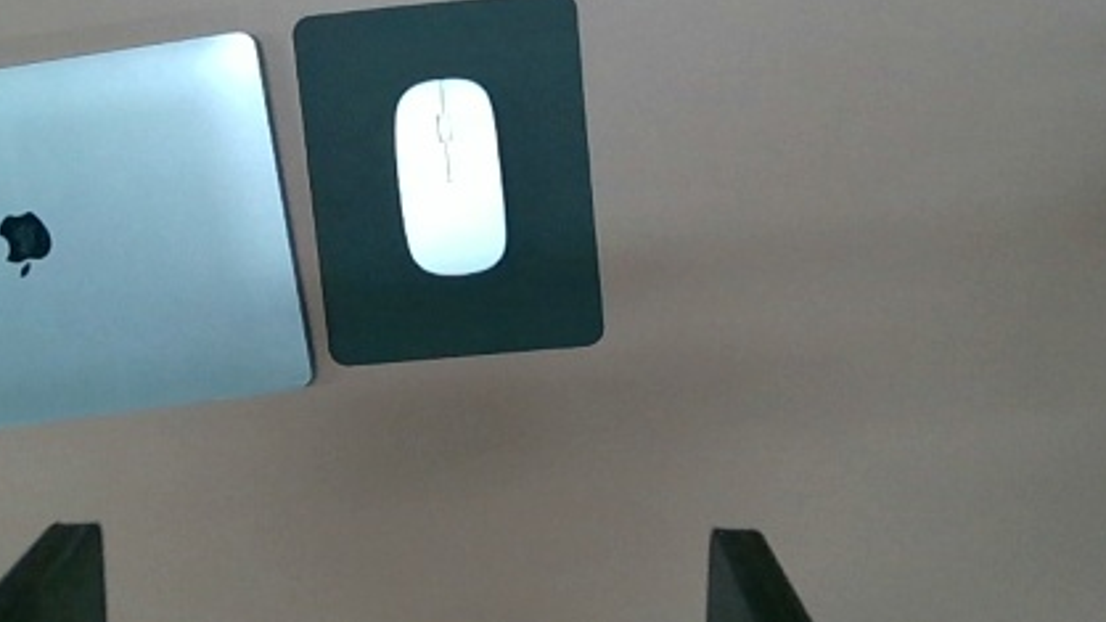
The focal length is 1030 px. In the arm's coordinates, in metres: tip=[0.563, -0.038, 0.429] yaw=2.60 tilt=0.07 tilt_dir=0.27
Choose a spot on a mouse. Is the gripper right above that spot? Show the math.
Mouse: at (451, 176)
Spot straight below the gripper: (491, 170)
Offset right in the image ≈ -0.023 m
Offset up in the image ≈ -0.003 m
Image right, in the arm's axes = (cos(yaw), sin(yaw)) = (cos(2.60), sin(2.60)) = (-0.857, 0.516)
Image up, in the arm's axes = (-sin(yaw), cos(yaw)) = (-0.516, -0.857)
Move = offset right · image right + offset up · image up = -0.023 · (-0.857, 0.516) + (-0.003) · (-0.516, -0.857) = (0.021, -0.009) m
Target = tip + move = (0.563, -0.038) + (0.021, -0.009) = (0.584, -0.047) m
Distance to move = √(0.021² + (-0.009)²) = 0.023 m
Lined up (within 0.02 m)? 0.023 ≥ 0.02, so no
